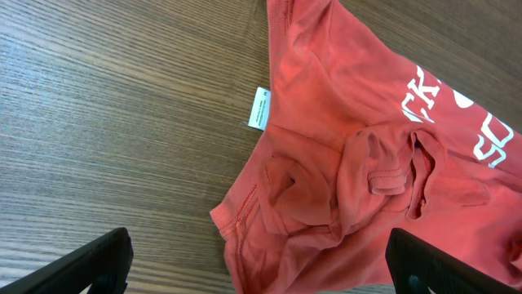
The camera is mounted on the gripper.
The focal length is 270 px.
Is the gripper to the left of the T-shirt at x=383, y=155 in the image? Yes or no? yes
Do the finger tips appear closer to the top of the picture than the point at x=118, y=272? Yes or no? yes
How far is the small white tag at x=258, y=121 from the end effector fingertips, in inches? approximately 5 in
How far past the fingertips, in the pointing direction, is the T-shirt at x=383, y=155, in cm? approximately 14 cm
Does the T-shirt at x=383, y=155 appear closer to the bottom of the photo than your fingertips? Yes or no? no
